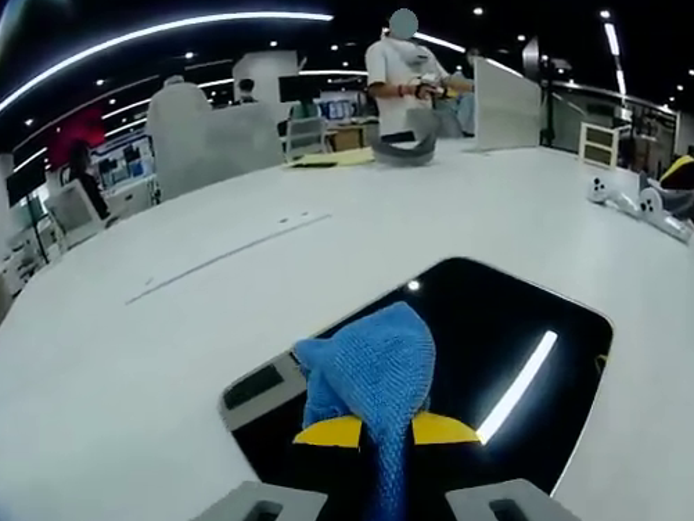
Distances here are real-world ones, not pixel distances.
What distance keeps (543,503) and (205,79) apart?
22.472 feet

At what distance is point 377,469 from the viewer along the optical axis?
0.250 feet

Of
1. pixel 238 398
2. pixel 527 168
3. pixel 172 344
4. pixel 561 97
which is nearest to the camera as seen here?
pixel 238 398

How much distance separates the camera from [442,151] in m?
0.925

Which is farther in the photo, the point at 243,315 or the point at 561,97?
the point at 561,97

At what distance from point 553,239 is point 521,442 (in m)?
0.270

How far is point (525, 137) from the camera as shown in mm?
1136

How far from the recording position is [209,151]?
2.804ft

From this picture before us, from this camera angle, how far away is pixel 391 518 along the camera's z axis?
6.2 cm

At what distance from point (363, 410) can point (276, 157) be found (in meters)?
1.036

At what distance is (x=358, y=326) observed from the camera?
0.141 metres

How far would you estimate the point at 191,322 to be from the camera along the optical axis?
220 millimetres

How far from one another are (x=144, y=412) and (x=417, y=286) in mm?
219

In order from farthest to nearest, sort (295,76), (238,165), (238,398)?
(295,76) → (238,165) → (238,398)

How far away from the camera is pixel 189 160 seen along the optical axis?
81.6cm

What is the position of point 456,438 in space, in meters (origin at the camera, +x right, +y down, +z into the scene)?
(0.033, 0.054, 0.073)

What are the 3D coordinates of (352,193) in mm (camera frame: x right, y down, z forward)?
(8, -116, 499)

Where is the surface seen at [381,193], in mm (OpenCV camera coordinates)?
(56, -112, 478)

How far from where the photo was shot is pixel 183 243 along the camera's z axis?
1.298ft

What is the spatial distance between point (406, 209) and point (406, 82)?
4.317ft

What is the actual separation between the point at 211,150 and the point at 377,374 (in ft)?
3.199

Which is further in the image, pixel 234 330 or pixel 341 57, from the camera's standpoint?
pixel 341 57

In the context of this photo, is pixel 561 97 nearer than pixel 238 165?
No
